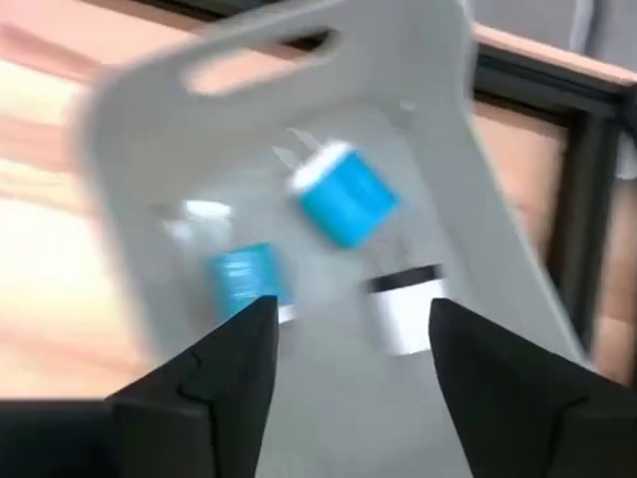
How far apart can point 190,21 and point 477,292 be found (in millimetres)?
202

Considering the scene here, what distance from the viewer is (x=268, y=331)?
0.289ft

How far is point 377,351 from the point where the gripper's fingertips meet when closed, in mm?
107

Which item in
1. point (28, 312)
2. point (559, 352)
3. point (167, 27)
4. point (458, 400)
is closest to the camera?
point (458, 400)

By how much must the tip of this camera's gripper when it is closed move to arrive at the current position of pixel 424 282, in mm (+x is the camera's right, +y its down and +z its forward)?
(36, -1, 79)

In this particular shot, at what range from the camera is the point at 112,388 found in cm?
19.5

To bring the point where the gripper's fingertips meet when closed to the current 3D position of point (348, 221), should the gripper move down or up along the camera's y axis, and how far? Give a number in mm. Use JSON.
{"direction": "up", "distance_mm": 27}

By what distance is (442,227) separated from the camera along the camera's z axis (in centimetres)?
21.9

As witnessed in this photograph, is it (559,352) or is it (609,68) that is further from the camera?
(609,68)

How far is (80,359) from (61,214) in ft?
0.225

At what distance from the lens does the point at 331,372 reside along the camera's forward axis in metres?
0.205

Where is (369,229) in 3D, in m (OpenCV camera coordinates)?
(0.022, -0.004, 0.186)

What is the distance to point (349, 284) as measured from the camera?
8.31 inches

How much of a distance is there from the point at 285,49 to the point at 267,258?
118 millimetres

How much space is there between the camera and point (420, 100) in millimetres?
198

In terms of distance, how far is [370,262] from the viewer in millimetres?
214

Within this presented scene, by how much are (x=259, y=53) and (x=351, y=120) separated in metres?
0.060

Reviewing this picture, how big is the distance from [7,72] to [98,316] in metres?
0.130

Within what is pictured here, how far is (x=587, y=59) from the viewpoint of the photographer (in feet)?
0.793

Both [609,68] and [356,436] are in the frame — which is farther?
[609,68]

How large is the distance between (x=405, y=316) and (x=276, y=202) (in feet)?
0.268

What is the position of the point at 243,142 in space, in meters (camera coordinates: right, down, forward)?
(-0.036, -0.047, 0.210)

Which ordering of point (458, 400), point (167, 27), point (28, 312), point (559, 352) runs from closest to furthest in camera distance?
point (458, 400)
point (559, 352)
point (28, 312)
point (167, 27)

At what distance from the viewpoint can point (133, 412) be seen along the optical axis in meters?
0.037

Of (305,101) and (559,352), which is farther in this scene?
(305,101)

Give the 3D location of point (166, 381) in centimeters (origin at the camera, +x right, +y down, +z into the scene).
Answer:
(-2.2, 2.1, 6.3)

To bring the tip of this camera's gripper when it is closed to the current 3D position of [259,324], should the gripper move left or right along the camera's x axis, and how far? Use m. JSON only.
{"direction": "left", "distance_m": 0.021}
